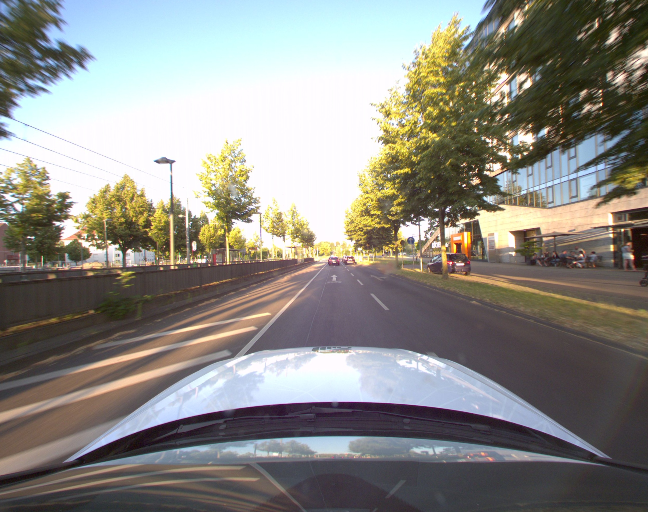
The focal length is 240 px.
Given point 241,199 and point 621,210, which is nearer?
point 241,199

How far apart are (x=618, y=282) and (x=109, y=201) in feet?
155

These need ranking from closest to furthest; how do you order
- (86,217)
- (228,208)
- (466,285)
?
(466,285) < (228,208) < (86,217)

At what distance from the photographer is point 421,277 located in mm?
14313

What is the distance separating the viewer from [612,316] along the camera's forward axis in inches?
203

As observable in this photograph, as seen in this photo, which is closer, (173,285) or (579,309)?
(579,309)

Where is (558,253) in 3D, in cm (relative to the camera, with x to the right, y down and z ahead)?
(1878, -10, 1981)

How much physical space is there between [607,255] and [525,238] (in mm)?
9516

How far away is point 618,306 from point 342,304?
6.97 m

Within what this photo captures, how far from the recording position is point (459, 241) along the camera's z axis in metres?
36.0

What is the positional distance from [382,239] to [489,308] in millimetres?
34661

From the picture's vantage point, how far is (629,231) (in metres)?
15.7

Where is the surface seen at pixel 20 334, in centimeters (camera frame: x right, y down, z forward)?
(-503, 129, 396)

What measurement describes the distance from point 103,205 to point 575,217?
49.4 m

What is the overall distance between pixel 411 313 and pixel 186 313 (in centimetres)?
624

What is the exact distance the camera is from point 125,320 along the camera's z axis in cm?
563

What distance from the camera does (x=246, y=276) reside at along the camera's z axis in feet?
48.4

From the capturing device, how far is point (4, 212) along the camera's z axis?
13106mm

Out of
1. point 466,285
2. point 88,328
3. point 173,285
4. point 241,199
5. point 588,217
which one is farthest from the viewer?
point 588,217

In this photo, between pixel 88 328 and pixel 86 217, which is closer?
pixel 88 328

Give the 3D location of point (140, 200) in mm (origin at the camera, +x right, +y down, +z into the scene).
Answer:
(-25930, -7320, 33369)

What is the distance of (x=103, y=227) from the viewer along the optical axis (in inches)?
1184

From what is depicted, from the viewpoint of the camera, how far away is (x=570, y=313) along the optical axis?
533 cm
